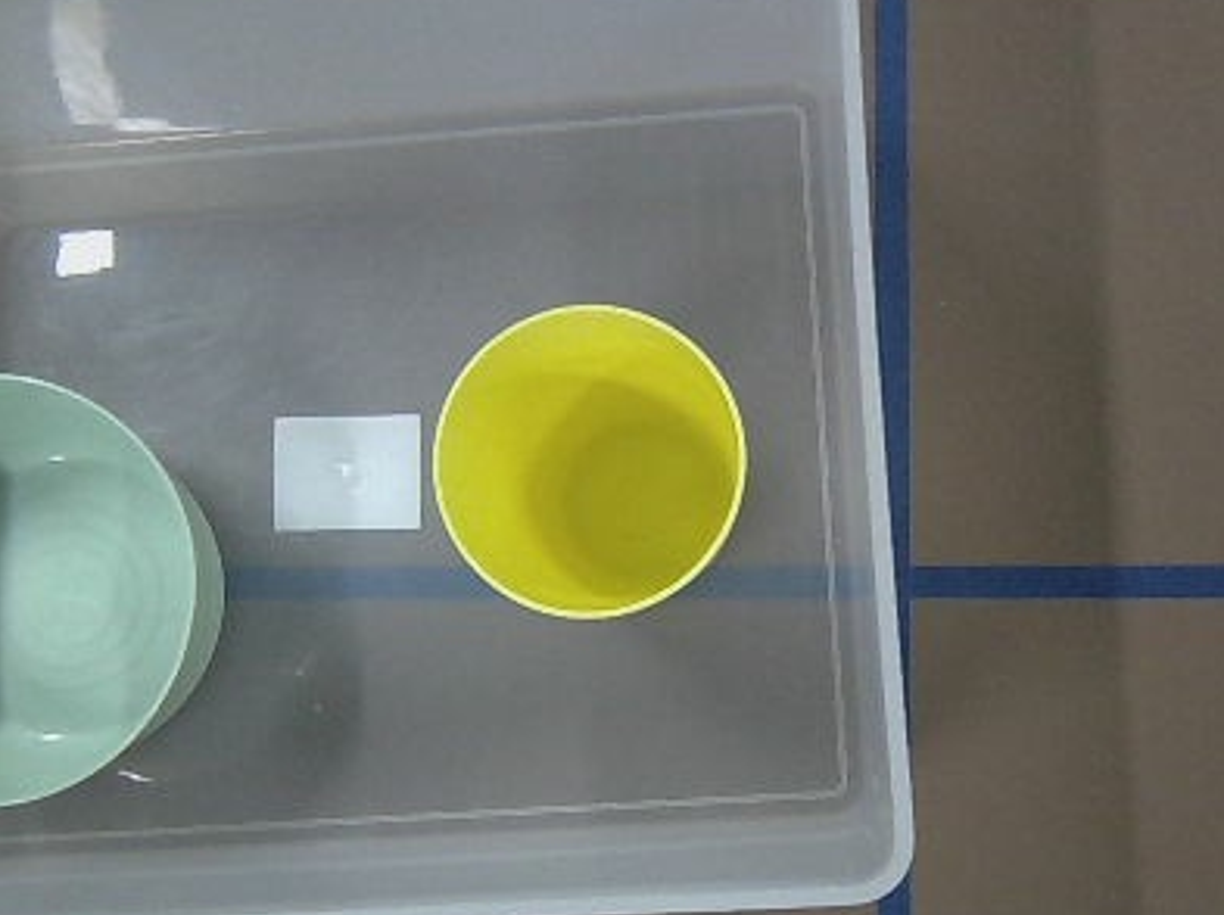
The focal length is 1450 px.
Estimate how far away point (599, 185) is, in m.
0.438
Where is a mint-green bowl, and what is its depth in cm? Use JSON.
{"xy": [4, 567], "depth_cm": 43.8}
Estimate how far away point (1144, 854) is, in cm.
42.1
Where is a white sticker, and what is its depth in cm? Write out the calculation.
Pixel: (344, 474)
Edge pixels: (347, 418), (347, 527)
Apparent size = 527 - 418 = 109 px
Physical size: about 3.3 cm
Distance from the camera = focal length * physical size / apparent size = 1450 * 3.3 / 109 = 43.9 cm
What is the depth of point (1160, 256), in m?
0.429
